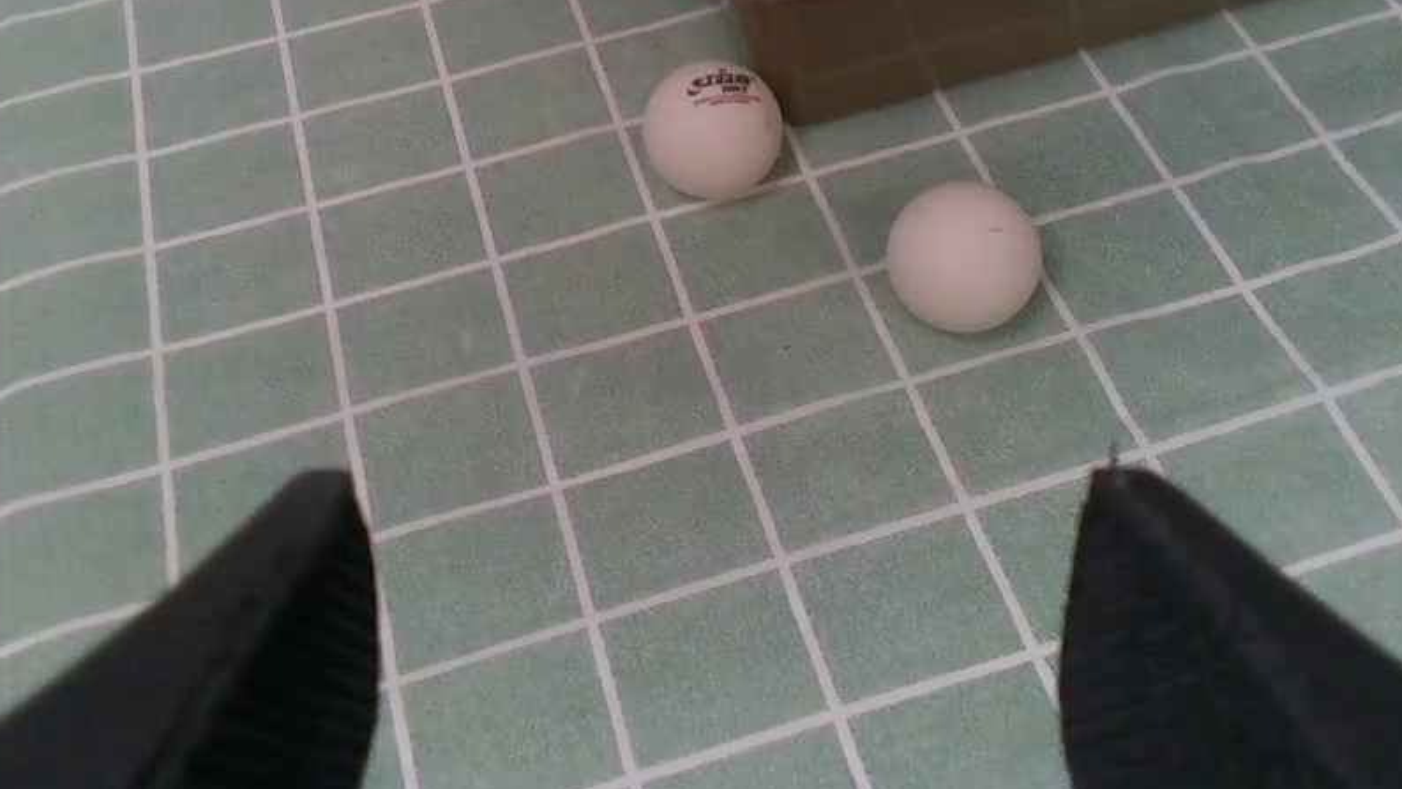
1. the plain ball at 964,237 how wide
1.5 inches
